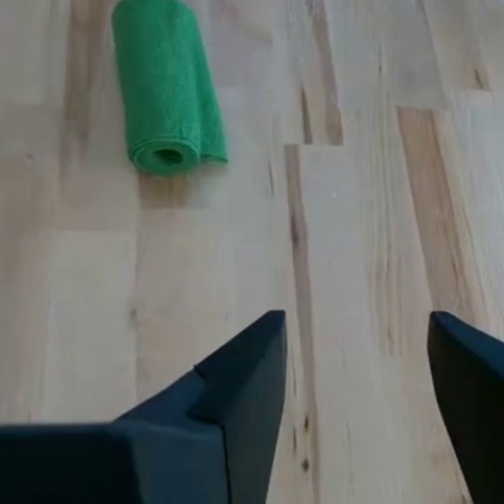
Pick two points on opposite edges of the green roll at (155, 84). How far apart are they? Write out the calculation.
Physical size ≈ 5.3 cm
Edges: (122, 89), (211, 76)
Size in pixels = √((211 − 122)² + (89 − 76)²) = 90 px
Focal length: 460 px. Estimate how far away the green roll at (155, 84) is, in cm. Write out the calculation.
Depth = focal length × physical size ÷ size in pixels = 460 × 5.3 ÷ 90 = 27.1 cm
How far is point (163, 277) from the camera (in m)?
0.255
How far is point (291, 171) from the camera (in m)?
0.296
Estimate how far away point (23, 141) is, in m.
0.261
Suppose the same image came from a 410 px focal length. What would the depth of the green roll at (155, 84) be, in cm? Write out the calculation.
Depth = focal length × physical size ÷ size in pixels = 410 × 5.3 ÷ 90 = 24.1 cm
